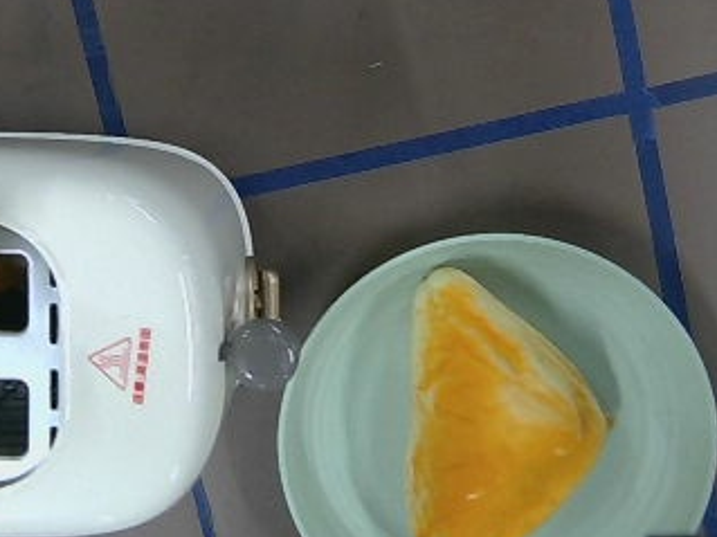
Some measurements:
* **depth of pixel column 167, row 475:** 34.1 centimetres.
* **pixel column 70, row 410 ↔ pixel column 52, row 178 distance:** 7.5 centimetres.
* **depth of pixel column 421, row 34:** 47.8 centimetres.
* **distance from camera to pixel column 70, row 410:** 33.6 centimetres.
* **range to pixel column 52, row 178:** 32.7 centimetres.
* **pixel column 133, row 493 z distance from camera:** 34.0 centimetres.
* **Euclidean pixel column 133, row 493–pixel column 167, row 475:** 1.2 centimetres.
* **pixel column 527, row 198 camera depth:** 49.6 centimetres.
